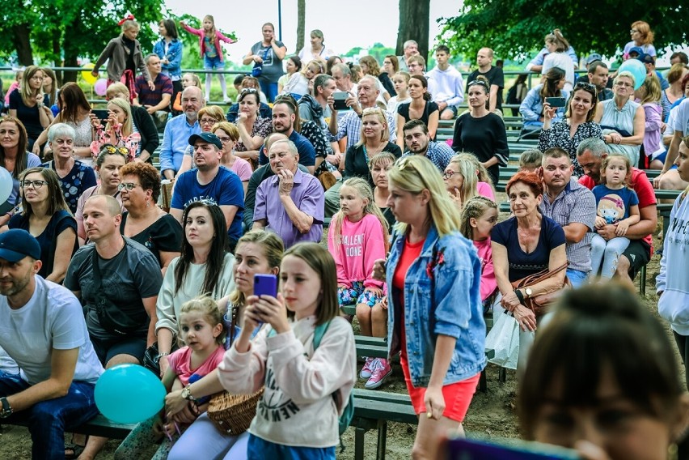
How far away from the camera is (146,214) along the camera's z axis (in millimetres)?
5953

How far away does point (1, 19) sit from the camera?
78.2ft

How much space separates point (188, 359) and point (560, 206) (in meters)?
3.01

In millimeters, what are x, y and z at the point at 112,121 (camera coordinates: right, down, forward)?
(-2393, -1119, 8281)

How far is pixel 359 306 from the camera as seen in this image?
5.80 meters

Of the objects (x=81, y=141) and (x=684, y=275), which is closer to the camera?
(x=684, y=275)

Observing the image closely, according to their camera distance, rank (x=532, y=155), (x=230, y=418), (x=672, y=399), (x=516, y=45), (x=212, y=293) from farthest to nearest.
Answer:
(x=516, y=45)
(x=532, y=155)
(x=212, y=293)
(x=230, y=418)
(x=672, y=399)

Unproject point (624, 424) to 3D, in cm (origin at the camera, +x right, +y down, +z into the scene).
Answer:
(38, 26, 109)

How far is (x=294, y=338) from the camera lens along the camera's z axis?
2.87m

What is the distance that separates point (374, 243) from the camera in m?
5.95

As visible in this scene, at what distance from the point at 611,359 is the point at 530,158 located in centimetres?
587

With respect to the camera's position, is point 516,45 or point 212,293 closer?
point 212,293

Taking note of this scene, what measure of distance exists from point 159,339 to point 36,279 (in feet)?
2.82

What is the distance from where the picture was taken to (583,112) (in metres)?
7.35

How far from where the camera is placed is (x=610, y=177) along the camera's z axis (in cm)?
632

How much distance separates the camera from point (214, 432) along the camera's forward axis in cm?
381

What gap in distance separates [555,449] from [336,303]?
7.08 ft

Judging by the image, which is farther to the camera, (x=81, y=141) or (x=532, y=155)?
(x=81, y=141)

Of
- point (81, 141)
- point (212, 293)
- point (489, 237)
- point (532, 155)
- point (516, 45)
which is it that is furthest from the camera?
point (516, 45)

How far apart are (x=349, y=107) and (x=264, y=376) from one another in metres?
6.45

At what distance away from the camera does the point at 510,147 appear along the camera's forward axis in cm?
1073

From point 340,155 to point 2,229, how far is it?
12.9 ft

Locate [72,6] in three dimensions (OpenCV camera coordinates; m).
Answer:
(-8.04, -6.58, 23.78)
